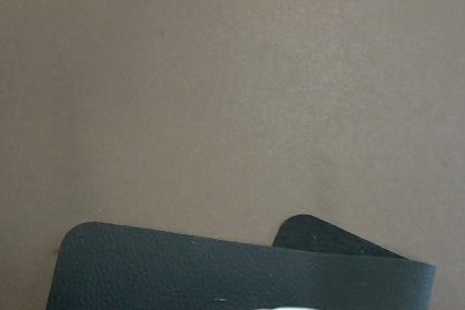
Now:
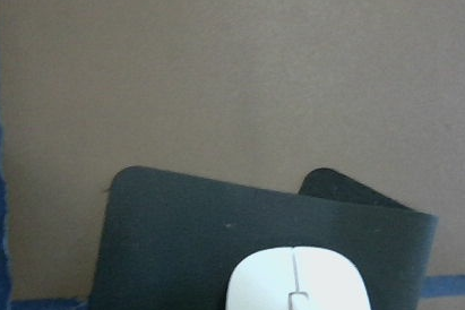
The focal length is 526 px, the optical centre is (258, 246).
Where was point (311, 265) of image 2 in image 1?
moved
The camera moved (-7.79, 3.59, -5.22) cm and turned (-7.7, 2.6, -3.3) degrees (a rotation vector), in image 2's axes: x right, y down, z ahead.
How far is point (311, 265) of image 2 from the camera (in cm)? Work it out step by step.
Match in image 1: it moved, so can't triangulate
Estimated depth ≈ 20.8 cm
